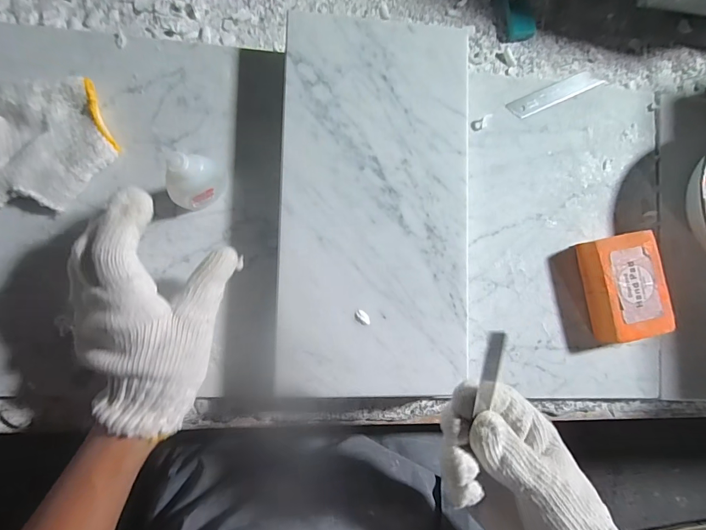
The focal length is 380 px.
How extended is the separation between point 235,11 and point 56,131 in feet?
0.62

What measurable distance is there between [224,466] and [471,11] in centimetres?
50.5

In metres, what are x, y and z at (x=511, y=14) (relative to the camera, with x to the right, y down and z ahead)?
(0.156, -0.248, 0.377)

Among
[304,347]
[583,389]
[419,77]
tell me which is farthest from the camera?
[583,389]

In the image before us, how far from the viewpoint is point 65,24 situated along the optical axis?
331 mm

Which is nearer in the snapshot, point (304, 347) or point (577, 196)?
point (304, 347)

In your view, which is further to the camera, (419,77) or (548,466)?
(419,77)

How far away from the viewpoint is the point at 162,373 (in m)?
0.24

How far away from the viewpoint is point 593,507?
22.0 centimetres

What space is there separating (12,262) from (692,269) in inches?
23.89

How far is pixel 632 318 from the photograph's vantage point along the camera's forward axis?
0.33 metres

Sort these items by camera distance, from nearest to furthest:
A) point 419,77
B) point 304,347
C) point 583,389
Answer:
point 304,347 < point 419,77 < point 583,389

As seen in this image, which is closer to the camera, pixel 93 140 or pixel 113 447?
pixel 113 447

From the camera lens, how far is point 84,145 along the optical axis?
298mm

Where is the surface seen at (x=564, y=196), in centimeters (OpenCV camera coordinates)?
(20.3, -6.6, 36.6)

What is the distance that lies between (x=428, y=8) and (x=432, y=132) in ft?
0.52

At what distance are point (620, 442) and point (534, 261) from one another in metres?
1.15

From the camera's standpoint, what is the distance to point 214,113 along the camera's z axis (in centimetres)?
33.1

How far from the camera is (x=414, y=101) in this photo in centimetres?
31.3

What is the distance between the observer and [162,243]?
0.32 metres

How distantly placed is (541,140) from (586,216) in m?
0.09

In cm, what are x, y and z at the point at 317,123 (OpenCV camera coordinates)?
(-2.8, -11.2, 30.0)

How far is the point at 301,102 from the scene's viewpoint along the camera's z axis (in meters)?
0.30
